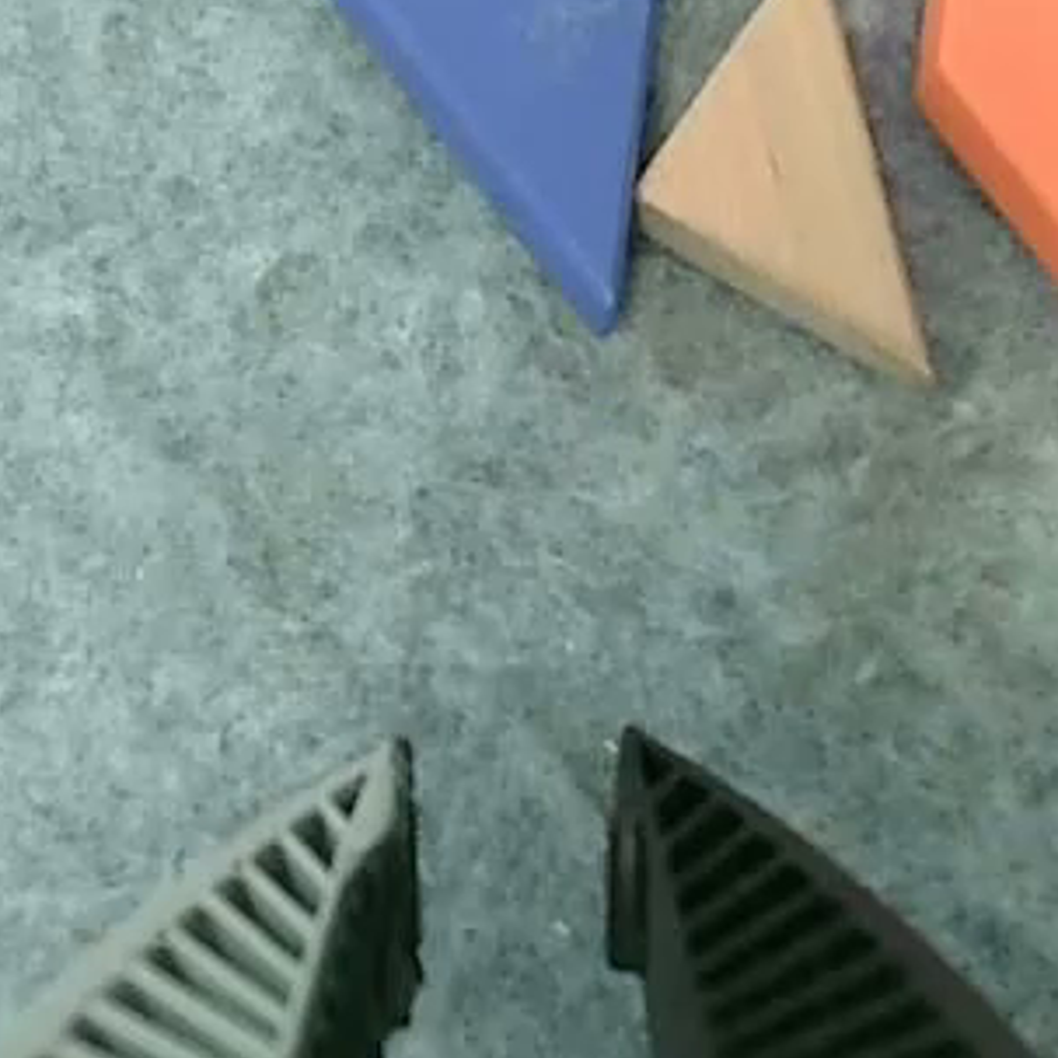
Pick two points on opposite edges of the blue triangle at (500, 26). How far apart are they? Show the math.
Actual size ≈ 3.2 cm
Edge pixels: (336, 6), (651, 46)
Size in pixels = sqrt((651 - 336)^2 + (46 - 6)^2) = 318 px
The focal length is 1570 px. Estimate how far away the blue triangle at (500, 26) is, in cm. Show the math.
Distance from the camera = focal length * actual size / size in pixels = 1570 * 3.2 / 318 = 15.8 cm
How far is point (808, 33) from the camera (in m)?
0.160
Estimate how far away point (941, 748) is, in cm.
15.2
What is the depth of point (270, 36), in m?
0.166
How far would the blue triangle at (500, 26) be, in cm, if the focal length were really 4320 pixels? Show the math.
Distance from the camera = focal length * actual size / size in pixels = 4320 * 3.2 / 318 = 43.5 cm
